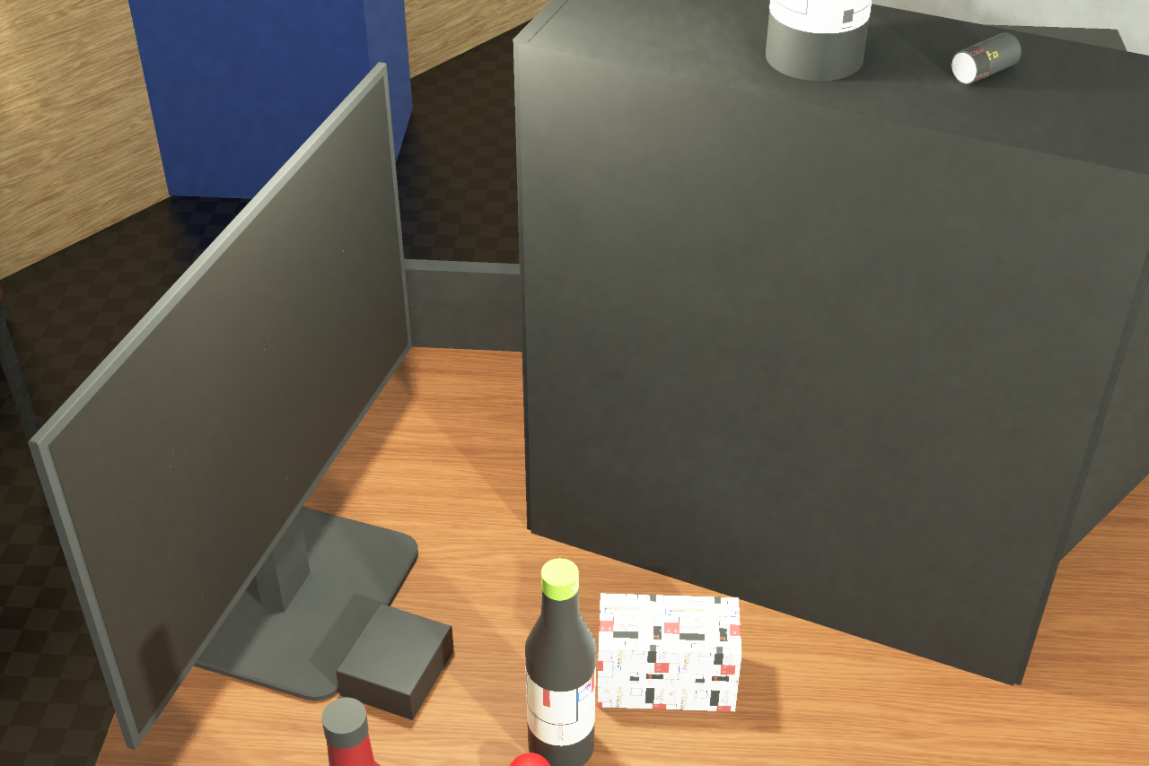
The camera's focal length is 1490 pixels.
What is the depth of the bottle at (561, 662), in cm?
125.6
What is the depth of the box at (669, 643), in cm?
138.5
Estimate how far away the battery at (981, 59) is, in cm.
114.3
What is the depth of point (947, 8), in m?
3.808
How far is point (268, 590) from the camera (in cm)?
144.1
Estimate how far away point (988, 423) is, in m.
1.225
